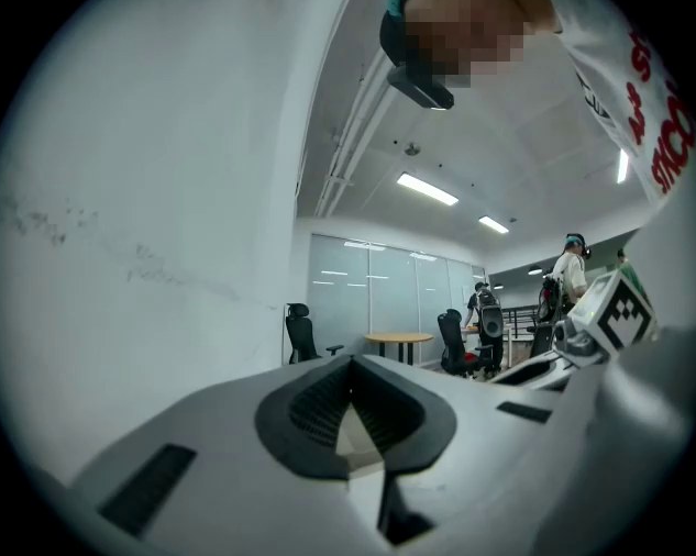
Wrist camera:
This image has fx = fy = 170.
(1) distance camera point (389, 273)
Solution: Point (389, 273) lies at roughly 2.94m from the camera.
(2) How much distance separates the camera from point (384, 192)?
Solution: The distance from the camera to point (384, 192) is 3.07m.
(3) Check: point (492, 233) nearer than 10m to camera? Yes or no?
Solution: Yes.
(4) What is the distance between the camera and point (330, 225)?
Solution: The z-distance from the camera to point (330, 225) is 2.72m.
